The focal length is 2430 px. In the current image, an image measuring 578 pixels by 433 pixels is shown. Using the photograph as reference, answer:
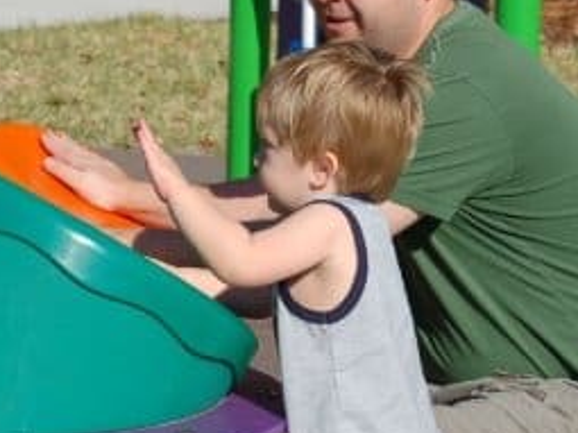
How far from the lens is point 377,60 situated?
11.3 feet

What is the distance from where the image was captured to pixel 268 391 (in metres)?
3.51

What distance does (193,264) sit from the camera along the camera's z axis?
4154mm

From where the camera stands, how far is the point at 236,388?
3.47 meters

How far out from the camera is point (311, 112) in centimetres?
333

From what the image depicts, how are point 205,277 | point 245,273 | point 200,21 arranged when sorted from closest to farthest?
point 245,273 < point 205,277 < point 200,21

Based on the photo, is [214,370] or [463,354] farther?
[463,354]

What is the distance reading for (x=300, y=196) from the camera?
3.42 metres

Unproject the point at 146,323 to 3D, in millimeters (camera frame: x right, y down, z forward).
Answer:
(-185, 138, 3152)

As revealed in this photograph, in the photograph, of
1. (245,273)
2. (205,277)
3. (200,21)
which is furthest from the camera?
(200,21)

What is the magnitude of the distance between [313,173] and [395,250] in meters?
0.36

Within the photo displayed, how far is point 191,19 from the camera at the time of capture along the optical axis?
10792 millimetres

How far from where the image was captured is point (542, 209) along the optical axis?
3.79 meters

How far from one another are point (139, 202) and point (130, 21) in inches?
264

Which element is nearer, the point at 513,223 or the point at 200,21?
the point at 513,223

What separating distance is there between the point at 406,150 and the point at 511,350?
0.55m

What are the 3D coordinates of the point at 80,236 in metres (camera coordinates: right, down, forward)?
(-0.27, 0.03, 3.10)

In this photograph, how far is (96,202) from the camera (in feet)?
13.1

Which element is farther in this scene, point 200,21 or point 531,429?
point 200,21

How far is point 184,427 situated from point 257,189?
3.75 ft

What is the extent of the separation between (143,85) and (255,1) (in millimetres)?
3282

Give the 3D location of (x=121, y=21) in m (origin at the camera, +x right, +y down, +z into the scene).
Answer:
(-0.73, -0.85, 10.66)

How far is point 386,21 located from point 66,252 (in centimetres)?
87
